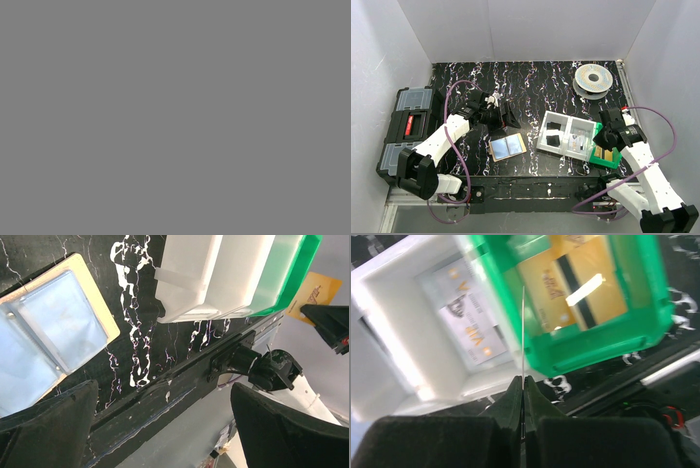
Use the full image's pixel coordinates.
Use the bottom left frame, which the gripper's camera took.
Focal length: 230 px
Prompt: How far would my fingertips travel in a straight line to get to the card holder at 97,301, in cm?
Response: Around 14.0 cm

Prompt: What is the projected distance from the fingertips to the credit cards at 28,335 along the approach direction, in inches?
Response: Around 2.5 in

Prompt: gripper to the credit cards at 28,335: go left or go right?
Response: Left

